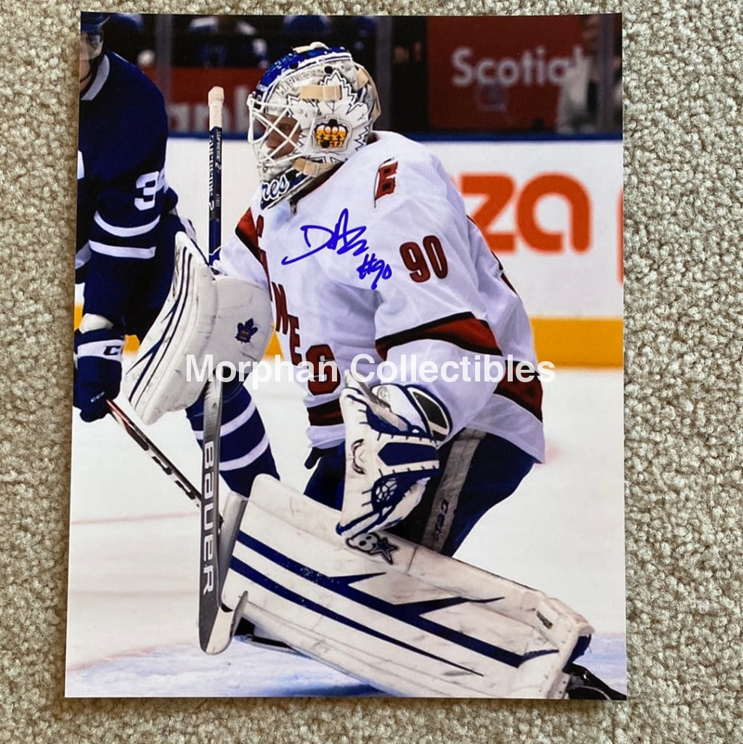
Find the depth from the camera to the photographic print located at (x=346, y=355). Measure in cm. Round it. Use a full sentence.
Along the camera's viewing axis, the photographic print located at (x=346, y=355) is 44 cm out.

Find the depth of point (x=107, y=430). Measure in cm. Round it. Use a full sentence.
Along the camera's viewing axis, point (x=107, y=430) is 45 cm out.

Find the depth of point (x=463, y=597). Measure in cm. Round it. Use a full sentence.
Along the camera's viewing axis, point (x=463, y=597) is 44 cm out.

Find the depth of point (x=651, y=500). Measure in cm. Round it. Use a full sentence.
Along the camera's viewing axis, point (x=651, y=500) is 45 cm out.

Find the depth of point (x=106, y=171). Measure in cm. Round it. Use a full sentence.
Along the camera's viewing axis, point (x=106, y=171) is 45 cm out.

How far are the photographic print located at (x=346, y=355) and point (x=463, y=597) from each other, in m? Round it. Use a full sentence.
The distance separating the photographic print located at (x=346, y=355) and point (x=463, y=597) is roughly 0.10 m.

